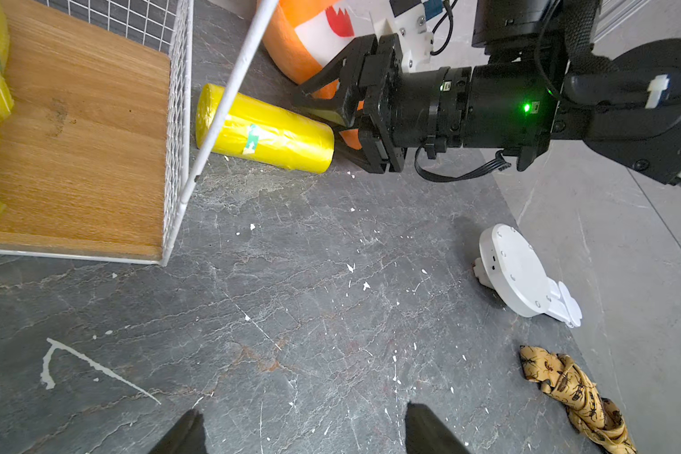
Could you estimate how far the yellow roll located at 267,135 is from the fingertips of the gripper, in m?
0.235 metres
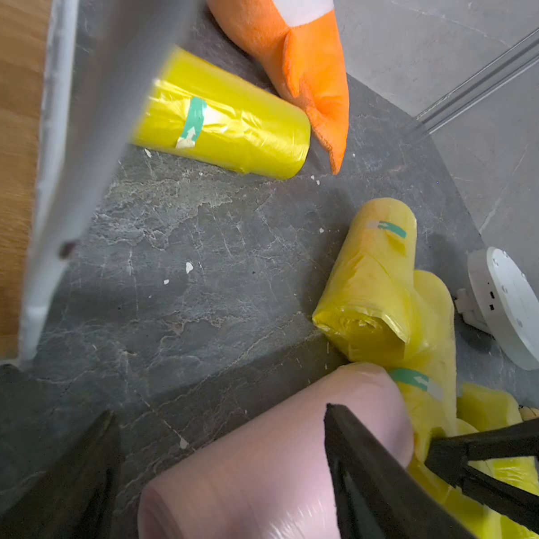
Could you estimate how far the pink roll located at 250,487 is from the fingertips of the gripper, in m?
0.023 metres
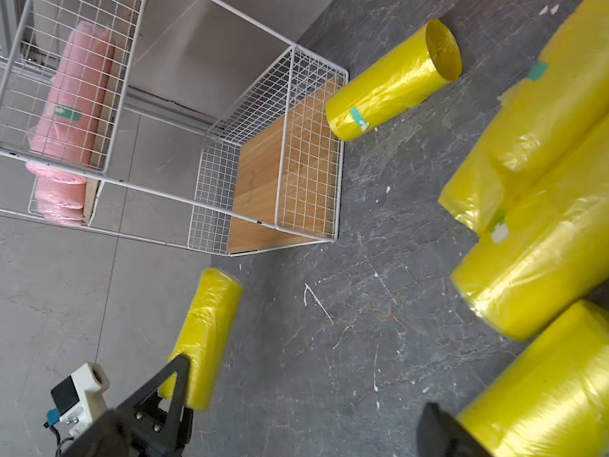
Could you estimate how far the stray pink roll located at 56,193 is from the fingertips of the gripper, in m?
0.401 metres
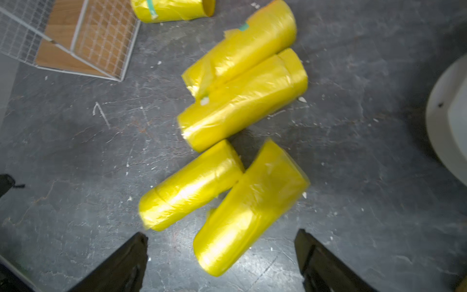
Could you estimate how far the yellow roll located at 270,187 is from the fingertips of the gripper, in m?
0.071 metres
